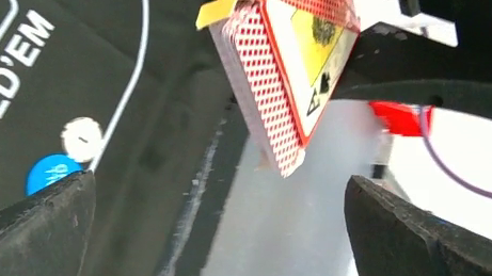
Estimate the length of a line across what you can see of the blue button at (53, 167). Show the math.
Real span ≈ 3.9 cm
Opposite edges: (26, 181), (70, 159)
Span in the image = √((70 - 26)² + (181 - 159)²) = 49 px
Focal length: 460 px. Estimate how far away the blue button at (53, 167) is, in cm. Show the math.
Distance = focal length · real span / span in the image = 460 · 3.9 / 49 = 36.6 cm
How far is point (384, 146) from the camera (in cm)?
95.1
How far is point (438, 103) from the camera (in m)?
0.20
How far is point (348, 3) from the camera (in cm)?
21.3
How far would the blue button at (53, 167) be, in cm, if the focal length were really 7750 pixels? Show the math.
Distance = focal length · real span / span in the image = 7750 · 3.9 / 49 = 616.8 cm
